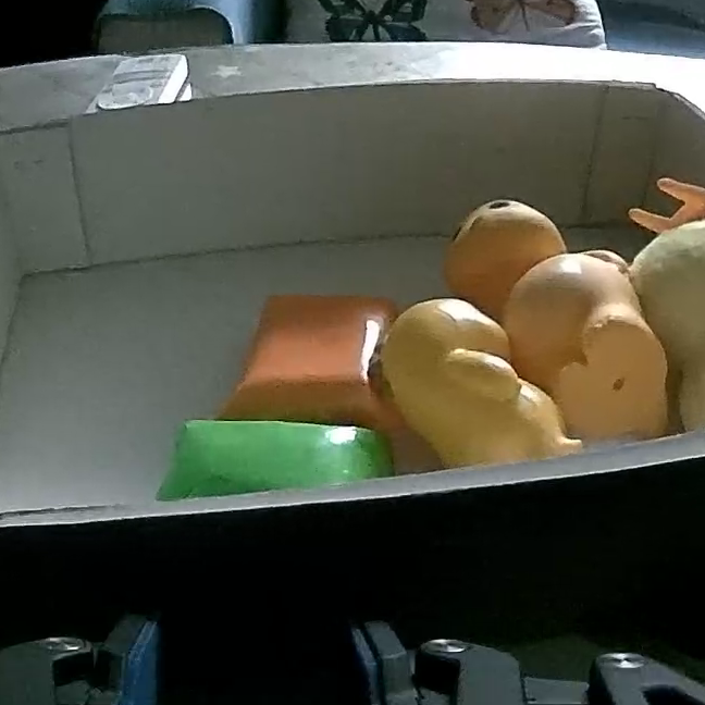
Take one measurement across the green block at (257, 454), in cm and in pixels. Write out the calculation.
True size ≈ 5.6 cm
Opposite edges: (170, 462), (386, 443)
Size in pixels = √((386 - 170)² + (462 - 443)²) = 217 px
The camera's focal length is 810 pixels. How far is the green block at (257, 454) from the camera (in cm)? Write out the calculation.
Depth = focal length · true size / size in pixels = 810 · 5.6 / 217 = 20.9 cm
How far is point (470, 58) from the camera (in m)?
0.483
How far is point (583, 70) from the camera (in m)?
0.461
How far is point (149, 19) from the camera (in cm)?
110.5
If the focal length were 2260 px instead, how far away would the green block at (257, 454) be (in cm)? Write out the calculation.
Depth = focal length · true size / size in pixels = 2260 · 5.6 / 217 = 58.3 cm
